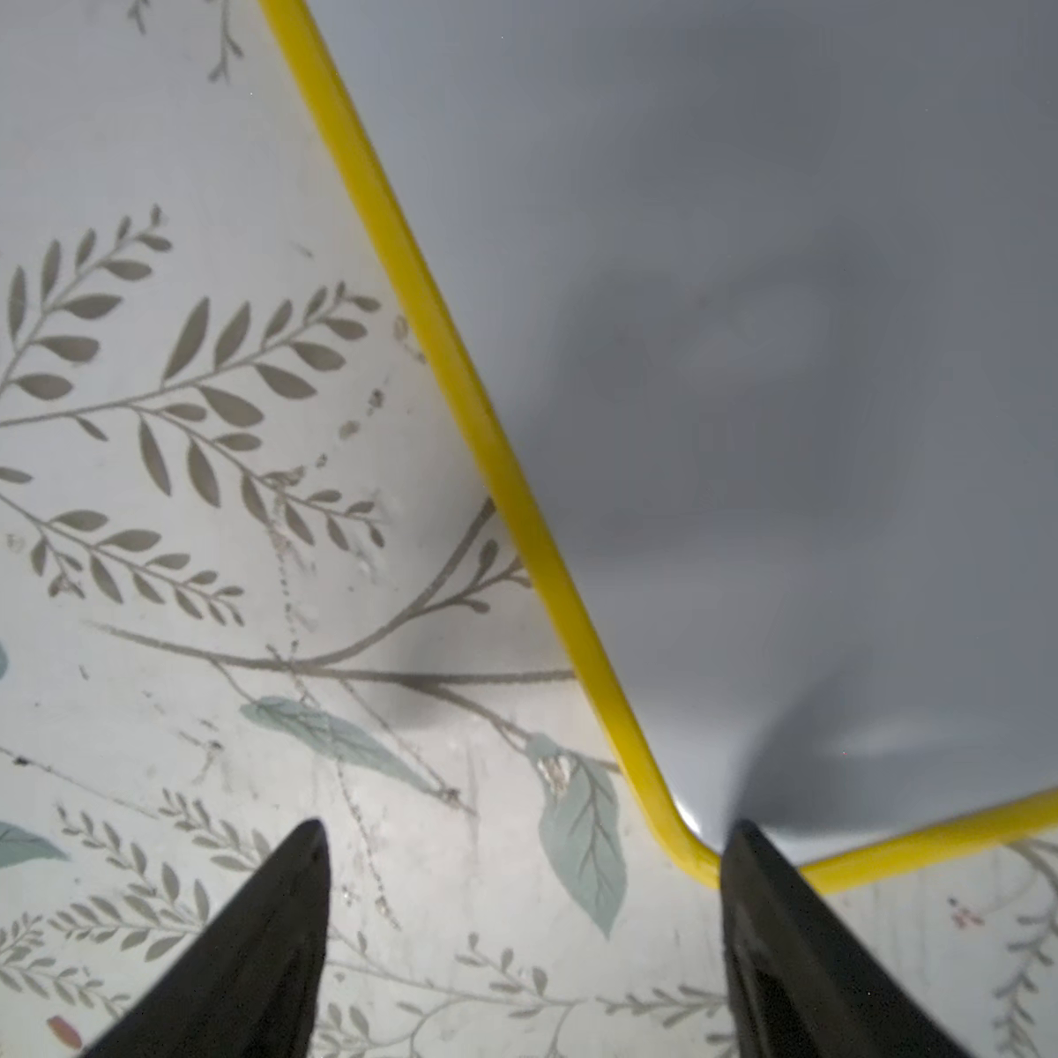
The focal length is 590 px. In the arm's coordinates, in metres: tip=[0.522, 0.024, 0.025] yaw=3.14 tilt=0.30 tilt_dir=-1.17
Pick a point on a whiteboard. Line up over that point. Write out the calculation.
Whiteboard: at (925, 299)
Going straight down, the gripper lands at: (543, 810)
Offset right in the picture ≈ 0.052 m
Offset up in the picture ≈ 0.080 m
Picture right, in the arm's axes = (cos(yaw), sin(yaw)) = (cos(3.14), sin(3.14)) = (-1.000, 0.002)
Picture up, in the arm's axes = (-sin(yaw), cos(yaw)) = (-0.002, -1.000)
Move = offset right × picture right + offset up × picture up = 0.052 × (-1.000, 0.002) + 0.080 × (-0.002, -1.000) = (-0.052, -0.080) m
Goal = tip + move = (0.522, 0.024) + (-0.052, -0.080) = (0.470, -0.056) m
Length of the move = √((-0.052)² + (-0.080)²) = 0.095 m
Lined up before the move (within 0.02 m)? 0.095 ≥ 0.02, so no
